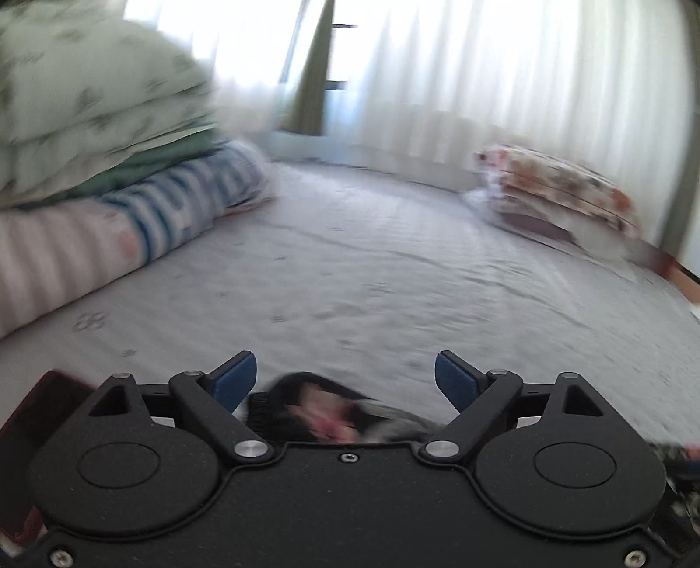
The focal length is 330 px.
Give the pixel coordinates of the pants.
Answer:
(323,410)

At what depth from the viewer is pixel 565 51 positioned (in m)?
1.125

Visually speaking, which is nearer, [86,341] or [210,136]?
[86,341]

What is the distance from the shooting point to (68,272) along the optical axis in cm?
28.0

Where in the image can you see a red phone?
[38, 401]

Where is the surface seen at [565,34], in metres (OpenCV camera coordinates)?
(1.147, -1.261, 1.080)

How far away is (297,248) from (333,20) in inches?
55.78

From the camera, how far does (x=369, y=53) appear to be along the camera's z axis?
1.409 meters

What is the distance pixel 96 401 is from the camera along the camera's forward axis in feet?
0.222

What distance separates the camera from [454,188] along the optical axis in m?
1.593

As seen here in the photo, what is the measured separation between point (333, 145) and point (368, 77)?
41.5cm

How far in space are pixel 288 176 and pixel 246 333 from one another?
97.9cm

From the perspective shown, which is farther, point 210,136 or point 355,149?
point 355,149

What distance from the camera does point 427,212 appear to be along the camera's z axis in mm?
1087

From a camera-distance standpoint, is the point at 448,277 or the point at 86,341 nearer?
the point at 86,341

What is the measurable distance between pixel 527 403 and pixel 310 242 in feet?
1.856

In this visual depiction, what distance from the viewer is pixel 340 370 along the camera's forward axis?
32.4cm

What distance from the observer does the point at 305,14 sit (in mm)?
1272

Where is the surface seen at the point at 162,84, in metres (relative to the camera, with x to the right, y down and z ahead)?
(-0.275, -0.281, 0.372)
